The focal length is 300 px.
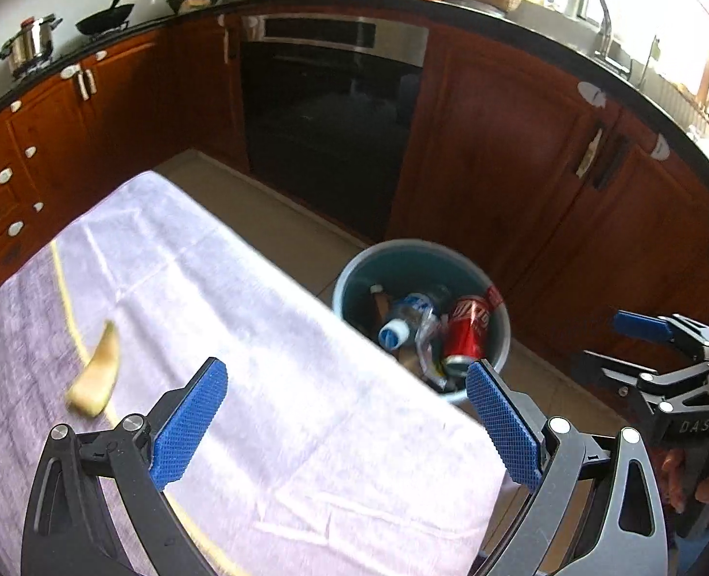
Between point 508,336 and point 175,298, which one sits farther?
point 508,336

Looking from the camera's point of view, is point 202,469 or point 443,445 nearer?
point 202,469

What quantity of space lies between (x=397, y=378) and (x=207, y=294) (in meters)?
0.199

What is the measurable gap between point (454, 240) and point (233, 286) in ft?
1.820

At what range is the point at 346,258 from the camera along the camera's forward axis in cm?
93.7

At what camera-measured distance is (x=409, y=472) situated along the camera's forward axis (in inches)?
7.74

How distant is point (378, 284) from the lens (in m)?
0.459

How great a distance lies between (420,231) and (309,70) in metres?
0.506

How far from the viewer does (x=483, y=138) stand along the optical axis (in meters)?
0.475

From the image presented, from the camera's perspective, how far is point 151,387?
0.207 meters

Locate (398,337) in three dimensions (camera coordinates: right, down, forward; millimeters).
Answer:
(51, 57, 342)

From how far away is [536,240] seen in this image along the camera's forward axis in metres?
0.536

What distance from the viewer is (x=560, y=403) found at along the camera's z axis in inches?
27.52

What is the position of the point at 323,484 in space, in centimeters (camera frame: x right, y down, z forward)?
(-2.2, 14.6, 18.6)

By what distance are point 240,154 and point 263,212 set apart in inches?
10.08

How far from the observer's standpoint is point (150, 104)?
0.863m

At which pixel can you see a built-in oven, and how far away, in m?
(330,111), 0.652 m

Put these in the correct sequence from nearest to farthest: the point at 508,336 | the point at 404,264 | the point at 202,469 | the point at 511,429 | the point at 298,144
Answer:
the point at 511,429 → the point at 202,469 → the point at 508,336 → the point at 404,264 → the point at 298,144
